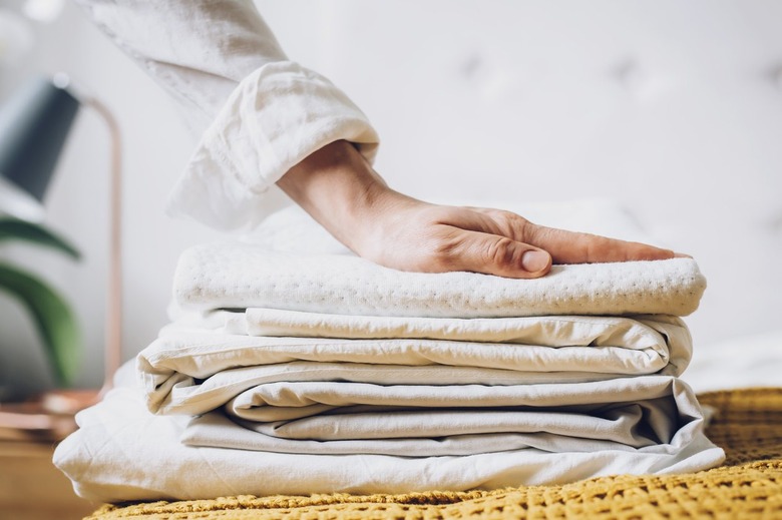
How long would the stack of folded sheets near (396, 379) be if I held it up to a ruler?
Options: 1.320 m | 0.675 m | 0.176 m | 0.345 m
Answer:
0.345 m
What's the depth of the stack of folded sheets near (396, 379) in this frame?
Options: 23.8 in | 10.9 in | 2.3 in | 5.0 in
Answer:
23.8 in
